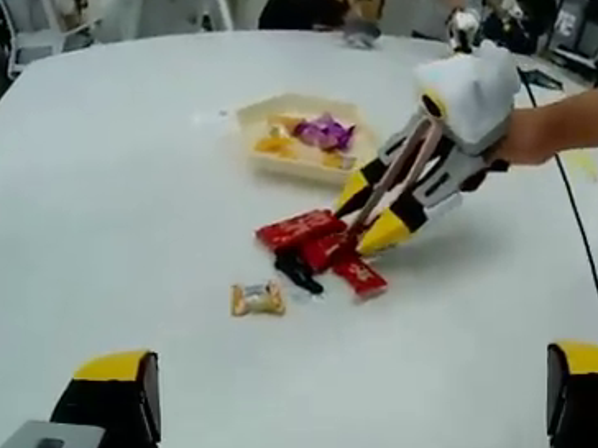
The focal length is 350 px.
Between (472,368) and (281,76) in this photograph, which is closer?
(472,368)

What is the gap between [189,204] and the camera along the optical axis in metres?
0.361

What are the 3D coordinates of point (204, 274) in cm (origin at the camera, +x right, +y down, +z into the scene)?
(-8.3, 4.5, 29.6)

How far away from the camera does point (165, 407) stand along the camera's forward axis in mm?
206

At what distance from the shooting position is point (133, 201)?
0.353 meters

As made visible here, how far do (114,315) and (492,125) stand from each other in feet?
1.113

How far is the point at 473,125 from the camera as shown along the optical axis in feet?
0.755

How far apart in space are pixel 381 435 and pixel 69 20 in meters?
1.991

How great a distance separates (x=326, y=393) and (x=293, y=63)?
70.8cm

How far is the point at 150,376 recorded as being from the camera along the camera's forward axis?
9.6cm

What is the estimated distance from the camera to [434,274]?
1.032 feet

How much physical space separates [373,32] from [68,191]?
0.920 meters

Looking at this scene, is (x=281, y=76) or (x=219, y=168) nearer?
(x=219, y=168)

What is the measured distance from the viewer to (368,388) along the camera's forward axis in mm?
231

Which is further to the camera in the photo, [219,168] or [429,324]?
[219,168]

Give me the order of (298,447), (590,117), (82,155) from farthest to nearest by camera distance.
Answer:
(82,155)
(590,117)
(298,447)

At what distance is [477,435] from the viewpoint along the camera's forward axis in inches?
7.78

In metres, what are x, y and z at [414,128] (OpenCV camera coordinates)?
(0.095, -0.079, 0.270)

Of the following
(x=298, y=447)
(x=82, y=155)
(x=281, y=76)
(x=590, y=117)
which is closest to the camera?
(x=298, y=447)

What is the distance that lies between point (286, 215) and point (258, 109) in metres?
0.202

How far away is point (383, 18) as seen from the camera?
4.092 m

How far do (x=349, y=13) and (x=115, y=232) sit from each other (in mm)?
1094

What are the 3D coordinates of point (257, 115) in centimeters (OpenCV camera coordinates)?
(-6.3, -15.3, 48.1)
